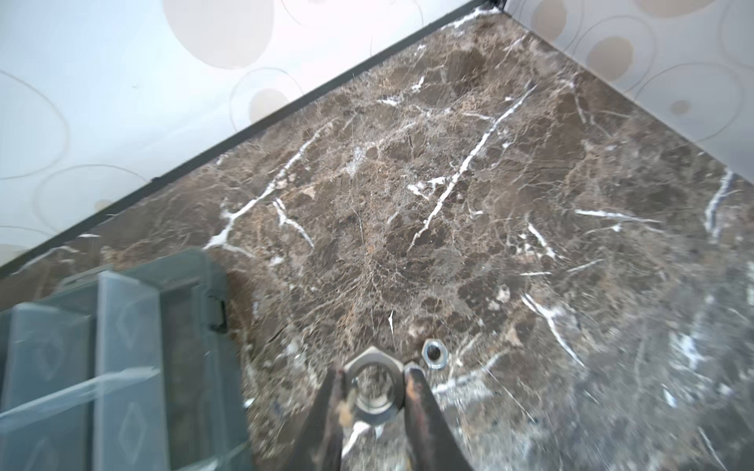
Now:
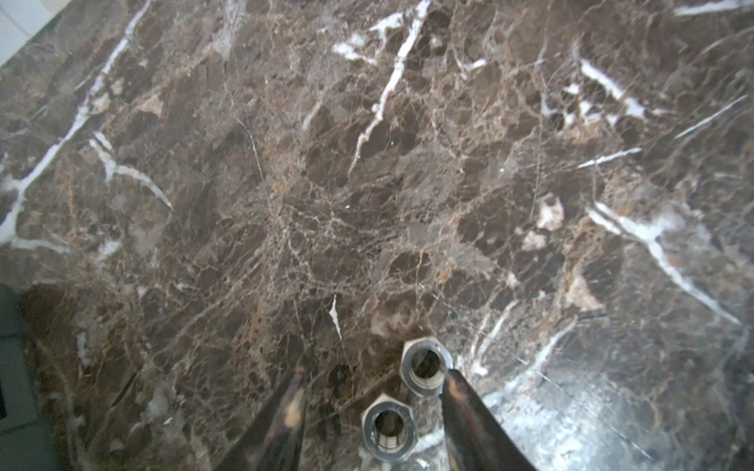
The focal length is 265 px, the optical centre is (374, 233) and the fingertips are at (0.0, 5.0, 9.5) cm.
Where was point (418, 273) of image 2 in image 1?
[435, 309]
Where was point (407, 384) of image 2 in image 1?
[425, 361]
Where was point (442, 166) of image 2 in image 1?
[454, 258]
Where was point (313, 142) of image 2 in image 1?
[391, 231]
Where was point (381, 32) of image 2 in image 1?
[433, 184]
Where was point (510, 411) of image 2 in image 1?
[471, 386]
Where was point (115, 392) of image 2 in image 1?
[270, 335]
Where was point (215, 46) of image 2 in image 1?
[346, 169]
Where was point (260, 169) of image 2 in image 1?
[362, 238]
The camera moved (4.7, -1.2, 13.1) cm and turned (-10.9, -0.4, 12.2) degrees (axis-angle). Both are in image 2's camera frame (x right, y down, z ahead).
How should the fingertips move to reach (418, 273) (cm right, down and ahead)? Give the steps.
Match in image 1: (435, 309)
Lens distortion: small, but non-square pixels can throw off triangulation
Estimated depth: about 12.4 cm
Right of the camera = (x - centre x) * depth / focal length = (418 - 374) * 12.4 / 265 = 2.1 cm
Down from the camera = (y - centre y) * depth / focal length = (273 - 233) * 12.4 / 265 = 1.9 cm
Offset = (right, down, depth) - fingertips = (2.1, 1.9, 12.4) - (0.0, 5.0, 9.5) = (2.1, -3.1, 2.9) cm
Between the fingers? no
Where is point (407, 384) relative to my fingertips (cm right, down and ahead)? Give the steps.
Match in image 1: (425, 361)
Lens distortion: small
Corrected for the turn = (425, 361) rotated by (10.9, 0.4, -12.2) degrees = (443, 291)
Parallax in y = 291 - 384 = -93 px
Pixels from centre = 291 - 233 = 58 px
Depth = (focal length * move down - pixels from centre * move ahead) / parallax = (265 * (-1.2) - 58 * 13.1) / (-93) = (-318 - 759.8) / (-93) = -1077.8 / (-93) = 11.6 cm
Right of the camera: about 1.5 cm
Down from the camera: about 6.2 cm
Offset = (right, down, depth) - fingertips = (1.5, 6.2, 11.6) - (0.0, 5.0, 9.5) = (1.5, 1.2, 2.1) cm
Between the fingers? no
